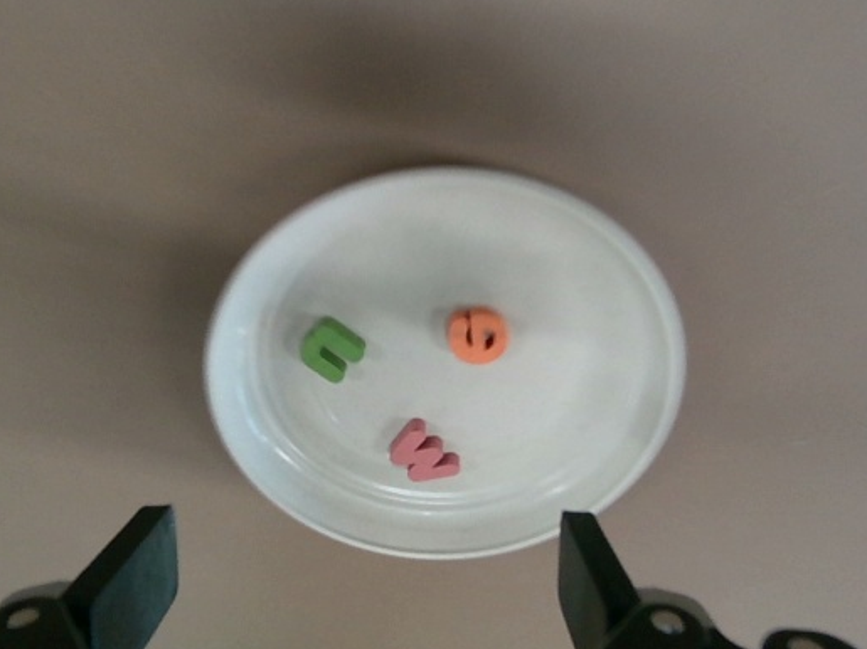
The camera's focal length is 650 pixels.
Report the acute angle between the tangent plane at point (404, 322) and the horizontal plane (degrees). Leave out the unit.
1
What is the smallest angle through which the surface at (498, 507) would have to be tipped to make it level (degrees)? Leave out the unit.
27
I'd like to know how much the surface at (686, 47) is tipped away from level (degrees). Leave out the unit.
0
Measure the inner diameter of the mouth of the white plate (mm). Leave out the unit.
190
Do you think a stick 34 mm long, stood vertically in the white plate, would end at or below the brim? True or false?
false
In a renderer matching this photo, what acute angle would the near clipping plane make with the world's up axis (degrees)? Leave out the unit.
60
